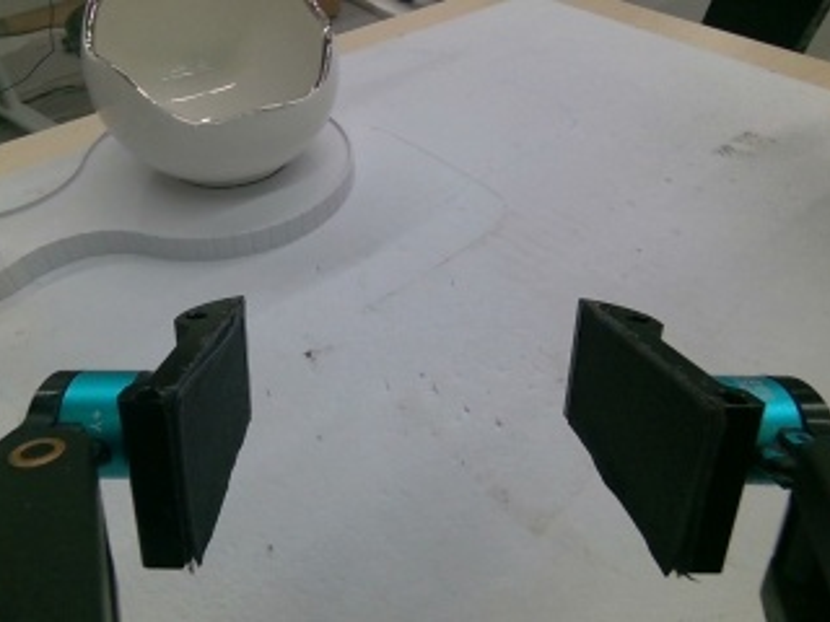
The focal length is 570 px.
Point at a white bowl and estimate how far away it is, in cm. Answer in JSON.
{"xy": [208, 71], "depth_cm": 35.2}
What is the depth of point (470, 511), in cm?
20.9
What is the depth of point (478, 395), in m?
0.246
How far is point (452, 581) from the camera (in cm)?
19.3
